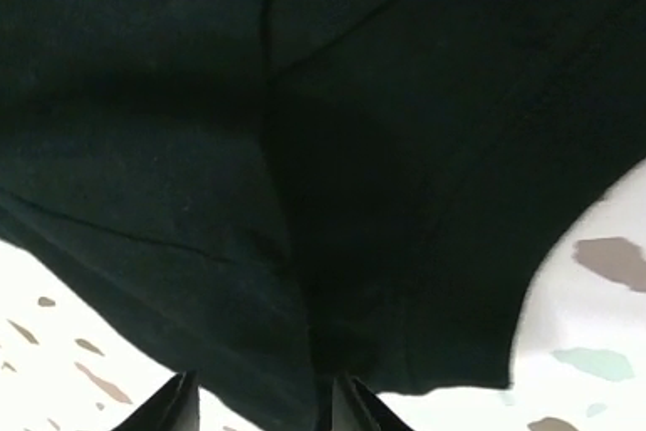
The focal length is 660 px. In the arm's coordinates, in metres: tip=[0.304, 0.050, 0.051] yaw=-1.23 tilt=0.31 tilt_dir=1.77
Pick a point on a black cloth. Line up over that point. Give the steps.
Black cloth: at (299, 406)
Spot straight below the gripper: (299, 298)
Error right in the picture: about 0.003 m
Error up in the picture: about -0.042 m
Picture right, in the arm's axes = (cos(yaw), sin(yaw)) = (cos(-1.23), sin(-1.23)) = (0.334, -0.942)
Picture up, in the arm's axes = (-sin(yaw), cos(yaw)) = (0.942, 0.334)
Move = error right * picture right + error up * picture up = 0.003 * (0.334, -0.942) + (-0.042) * (0.942, 0.334) = (-0.039, -0.017) m
Target = tip + move = (0.304, 0.050) + (-0.039, -0.017) = (0.265, 0.033) m
Length of the move = sqrt((-0.039)^2 + (-0.017)^2) = 0.043 m
Lined up already (within 0.02 m)? 0.043 >= 0.02, so no
